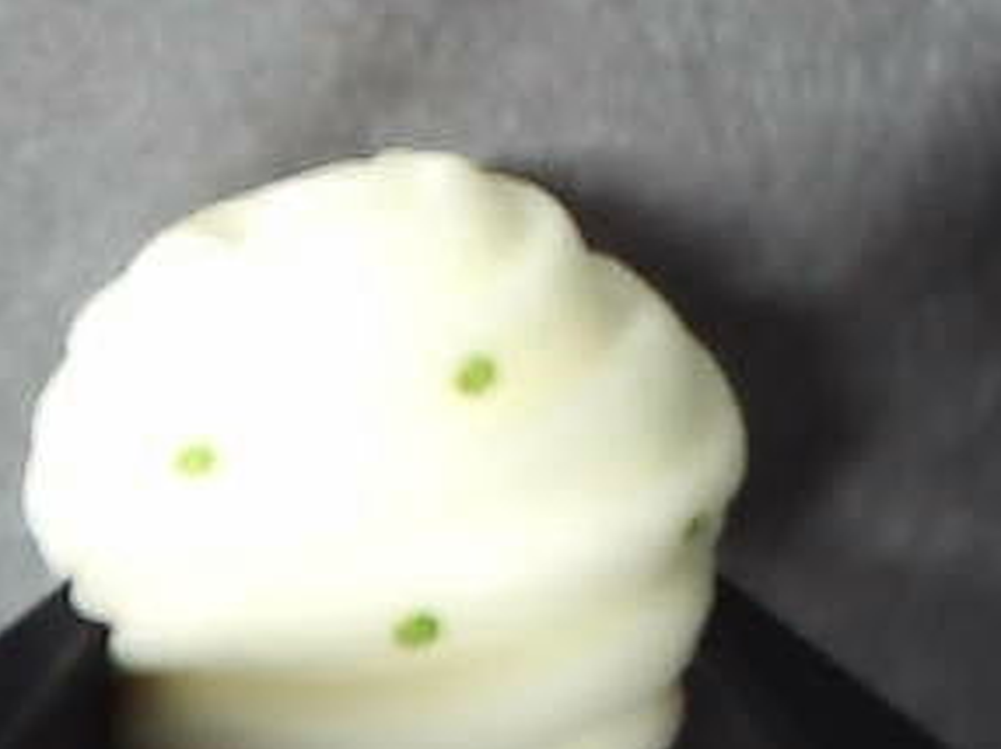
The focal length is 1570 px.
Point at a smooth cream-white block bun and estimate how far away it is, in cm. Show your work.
Position in the image: (383, 463)
Endpoints: (113, 639), (728, 396)
Apparent span = sqrt((728 - 113)^2 + (639 - 396)^2) = 661 px
Actual span: about 4.4 cm
Depth = focal length * actual span / apparent span = 1570 * 4.4 / 661 = 10.5 cm
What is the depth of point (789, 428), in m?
0.13
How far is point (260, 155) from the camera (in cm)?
13.5
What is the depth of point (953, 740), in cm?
13.2
